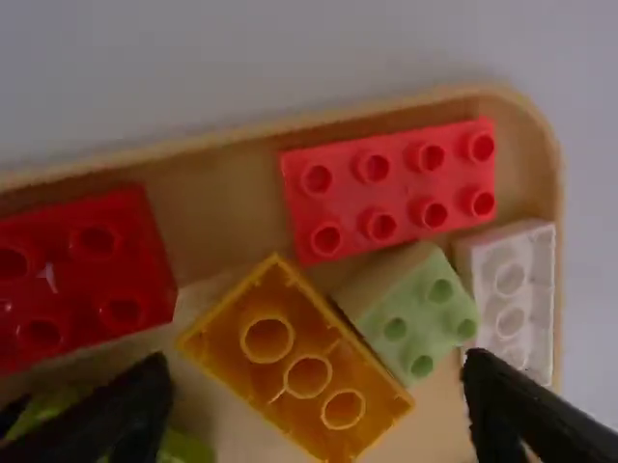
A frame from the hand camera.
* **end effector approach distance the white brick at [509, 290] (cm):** 3.4
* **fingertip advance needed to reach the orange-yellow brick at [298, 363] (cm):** 0.6
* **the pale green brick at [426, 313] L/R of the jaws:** right
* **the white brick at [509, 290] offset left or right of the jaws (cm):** right 6.3
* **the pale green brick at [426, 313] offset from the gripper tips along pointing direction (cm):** 1.8
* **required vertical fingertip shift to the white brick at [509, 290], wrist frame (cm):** up 0.1
